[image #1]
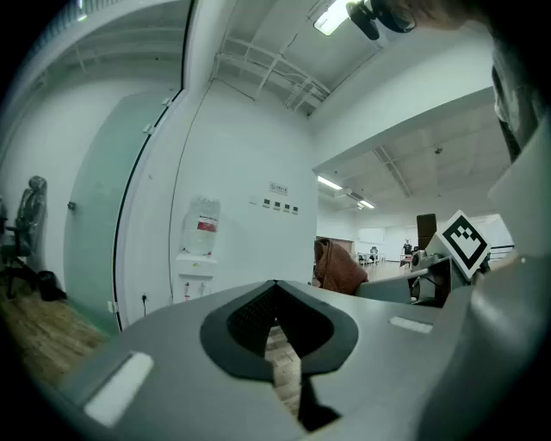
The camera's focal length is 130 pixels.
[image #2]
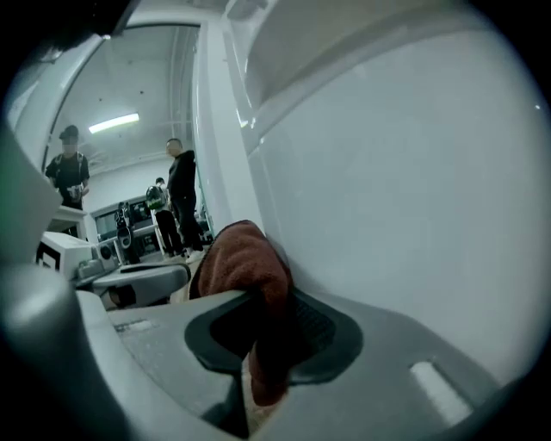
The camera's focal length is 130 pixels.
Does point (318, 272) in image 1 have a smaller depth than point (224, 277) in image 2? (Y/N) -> N.
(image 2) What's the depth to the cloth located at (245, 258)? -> 0.10 metres.
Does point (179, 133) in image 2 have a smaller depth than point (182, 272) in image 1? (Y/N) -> N.
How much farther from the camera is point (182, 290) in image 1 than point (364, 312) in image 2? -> 0.67 metres.
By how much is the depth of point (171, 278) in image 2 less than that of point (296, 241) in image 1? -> 1.44 metres.
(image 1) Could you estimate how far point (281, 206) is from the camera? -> 1.48 metres.
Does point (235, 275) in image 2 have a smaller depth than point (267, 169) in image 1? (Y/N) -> Y.
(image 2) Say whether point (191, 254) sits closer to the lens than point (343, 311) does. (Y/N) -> N.
